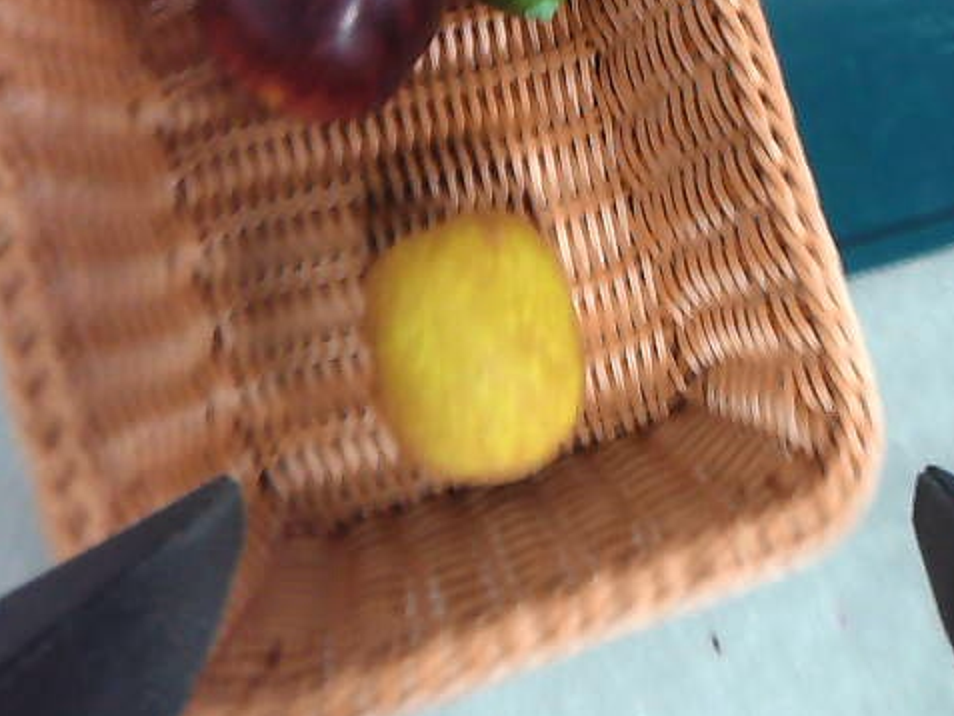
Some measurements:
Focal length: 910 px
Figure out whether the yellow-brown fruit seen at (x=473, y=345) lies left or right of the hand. left
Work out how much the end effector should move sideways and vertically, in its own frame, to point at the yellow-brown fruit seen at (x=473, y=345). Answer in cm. left: 2.8, down: 2.3
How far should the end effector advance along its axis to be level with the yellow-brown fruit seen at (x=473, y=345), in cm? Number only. 9.9
